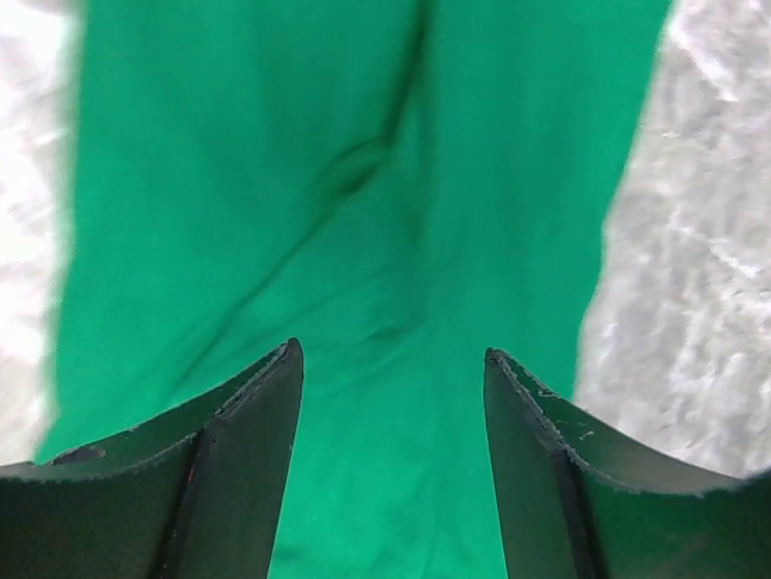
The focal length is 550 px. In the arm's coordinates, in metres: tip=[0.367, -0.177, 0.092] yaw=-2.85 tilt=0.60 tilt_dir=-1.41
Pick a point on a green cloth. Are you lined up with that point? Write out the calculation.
Green cloth: at (374, 165)
Where the gripper would land if lowered straight down: (383, 283)
Error right in the image ≈ -0.003 m
Error up in the image ≈ 0.048 m
Image right, in the arm's axes = (cos(yaw), sin(yaw)) = (cos(-2.85), sin(-2.85)) = (-0.958, -0.287)
Image up, in the arm's axes = (-sin(yaw), cos(yaw)) = (0.287, -0.958)
Move = error right * image right + error up * image up = -0.003 * (-0.958, -0.287) + 0.048 * (0.287, -0.958) = (0.017, -0.045) m
Goal = tip + move = (0.367, -0.177) + (0.017, -0.045) = (0.384, -0.222) m
Distance to move = sqrt(0.017^2 + (-0.045)^2) = 0.048 m
Lined up (within 0.02 m)? 0.048 >= 0.02, so no
